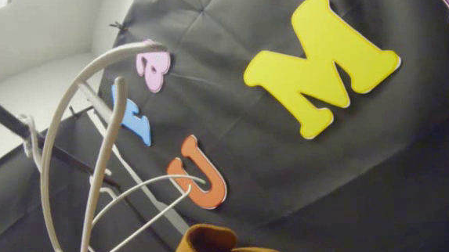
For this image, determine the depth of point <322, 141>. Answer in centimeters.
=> roughly 62.5 centimeters
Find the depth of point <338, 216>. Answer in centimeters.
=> roughly 63.9 centimeters
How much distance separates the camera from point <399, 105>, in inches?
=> roughly 18.8 inches
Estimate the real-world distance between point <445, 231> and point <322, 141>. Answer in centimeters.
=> roughly 48.7 centimeters
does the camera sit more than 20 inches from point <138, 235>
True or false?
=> true
